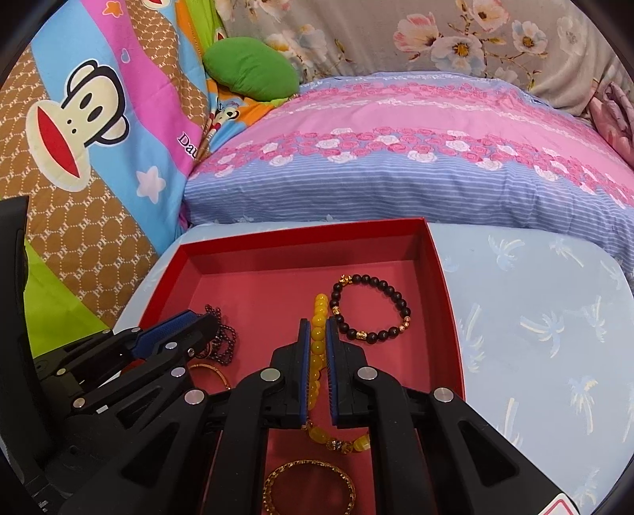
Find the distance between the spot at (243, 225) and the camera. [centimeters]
31.4 centimeters
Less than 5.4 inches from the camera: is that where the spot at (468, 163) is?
nope
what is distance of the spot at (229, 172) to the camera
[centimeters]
35.1 centimeters
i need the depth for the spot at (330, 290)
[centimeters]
21.1 centimeters
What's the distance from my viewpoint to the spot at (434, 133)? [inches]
12.3 inches
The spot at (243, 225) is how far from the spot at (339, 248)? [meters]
0.162 meters
